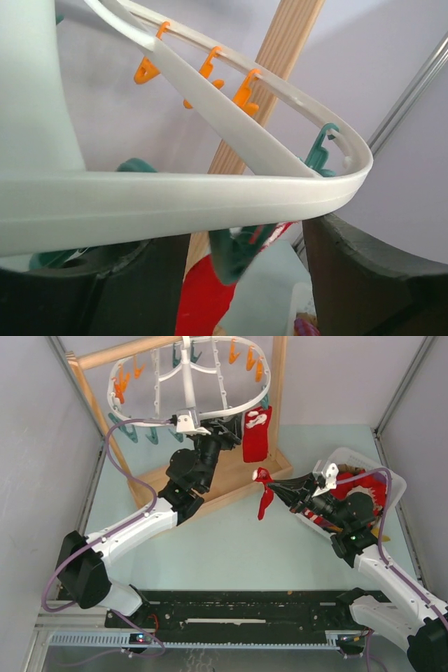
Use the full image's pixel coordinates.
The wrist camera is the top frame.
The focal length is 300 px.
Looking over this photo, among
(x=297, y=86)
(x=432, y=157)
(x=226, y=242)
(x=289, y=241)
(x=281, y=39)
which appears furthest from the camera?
(x=289, y=241)

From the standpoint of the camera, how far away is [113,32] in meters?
0.43

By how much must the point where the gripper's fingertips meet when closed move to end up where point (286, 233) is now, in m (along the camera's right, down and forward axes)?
(0.179, 0.182, 0.748)

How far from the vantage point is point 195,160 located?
2.026 feet

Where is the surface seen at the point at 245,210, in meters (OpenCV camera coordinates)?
(0.007, 0.014, 0.102)

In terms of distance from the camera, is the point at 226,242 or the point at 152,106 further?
the point at 152,106

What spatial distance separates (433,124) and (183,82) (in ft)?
2.31

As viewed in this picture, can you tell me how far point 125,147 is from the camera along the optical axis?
0.55 m

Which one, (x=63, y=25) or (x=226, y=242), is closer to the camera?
(x=226, y=242)

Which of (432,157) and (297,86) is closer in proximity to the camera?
(297,86)

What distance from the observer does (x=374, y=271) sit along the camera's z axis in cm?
6.2

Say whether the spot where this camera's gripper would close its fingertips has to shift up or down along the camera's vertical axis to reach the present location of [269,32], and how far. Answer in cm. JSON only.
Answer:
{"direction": "up", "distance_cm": 18.5}

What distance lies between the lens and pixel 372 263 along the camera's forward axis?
0.226ft

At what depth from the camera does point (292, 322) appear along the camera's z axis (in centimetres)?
50.1

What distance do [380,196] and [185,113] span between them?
0.54m

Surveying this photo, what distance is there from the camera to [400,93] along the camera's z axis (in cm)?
71.5

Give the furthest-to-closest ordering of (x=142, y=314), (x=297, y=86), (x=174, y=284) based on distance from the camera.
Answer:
(x=297, y=86), (x=174, y=284), (x=142, y=314)

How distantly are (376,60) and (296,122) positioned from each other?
220 mm

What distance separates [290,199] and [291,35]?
296mm

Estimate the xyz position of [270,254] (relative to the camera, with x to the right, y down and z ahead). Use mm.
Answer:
(130, 239, 822)

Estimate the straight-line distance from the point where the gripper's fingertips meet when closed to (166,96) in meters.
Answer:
0.41

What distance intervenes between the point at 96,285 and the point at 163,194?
0.03 meters

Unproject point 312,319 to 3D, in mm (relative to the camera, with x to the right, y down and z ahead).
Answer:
(176, 304, 585)

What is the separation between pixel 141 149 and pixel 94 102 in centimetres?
11.4

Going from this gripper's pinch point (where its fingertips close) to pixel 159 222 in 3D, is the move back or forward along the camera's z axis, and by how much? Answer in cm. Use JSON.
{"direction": "back", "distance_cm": 5.9}

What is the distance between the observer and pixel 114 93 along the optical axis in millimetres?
484

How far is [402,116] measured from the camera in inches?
28.54
